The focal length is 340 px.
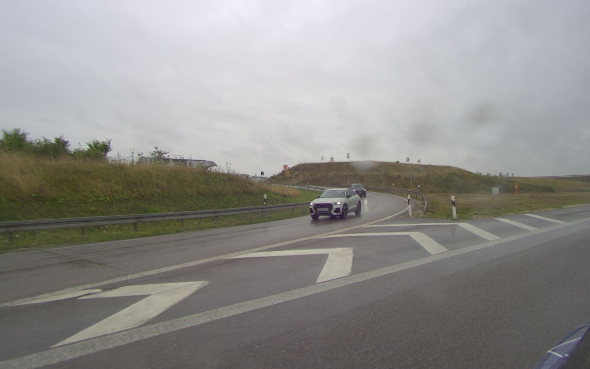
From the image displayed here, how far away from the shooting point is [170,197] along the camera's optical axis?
19490mm

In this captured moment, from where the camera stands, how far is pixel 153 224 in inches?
645

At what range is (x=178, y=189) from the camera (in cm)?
2059

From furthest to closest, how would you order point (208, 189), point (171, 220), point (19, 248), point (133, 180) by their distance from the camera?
point (208, 189), point (133, 180), point (171, 220), point (19, 248)

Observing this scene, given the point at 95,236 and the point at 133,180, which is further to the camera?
the point at 133,180

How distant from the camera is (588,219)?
15.4 metres

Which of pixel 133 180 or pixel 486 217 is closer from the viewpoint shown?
pixel 486 217

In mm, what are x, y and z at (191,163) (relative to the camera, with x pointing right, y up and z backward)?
(-7922, 1545, -25717)

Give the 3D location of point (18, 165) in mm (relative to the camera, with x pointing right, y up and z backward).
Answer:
(-12015, 789, -14399)

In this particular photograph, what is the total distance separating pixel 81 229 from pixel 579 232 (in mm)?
18030

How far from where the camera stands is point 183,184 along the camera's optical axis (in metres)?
21.7

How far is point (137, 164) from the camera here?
67.9 ft

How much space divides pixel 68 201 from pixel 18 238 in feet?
11.5

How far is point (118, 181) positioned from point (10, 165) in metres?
4.67

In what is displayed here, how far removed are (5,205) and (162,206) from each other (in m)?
6.72

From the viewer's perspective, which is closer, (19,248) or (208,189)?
(19,248)

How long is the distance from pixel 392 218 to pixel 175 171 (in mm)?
14746

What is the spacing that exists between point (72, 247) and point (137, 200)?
28.6 feet

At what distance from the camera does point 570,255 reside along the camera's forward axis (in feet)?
24.1

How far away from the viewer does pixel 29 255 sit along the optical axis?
7.70 meters

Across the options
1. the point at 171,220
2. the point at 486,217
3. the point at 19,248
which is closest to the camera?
the point at 19,248

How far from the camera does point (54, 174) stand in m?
15.8

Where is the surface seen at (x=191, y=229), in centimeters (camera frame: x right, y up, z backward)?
(-425, -180, -1384)
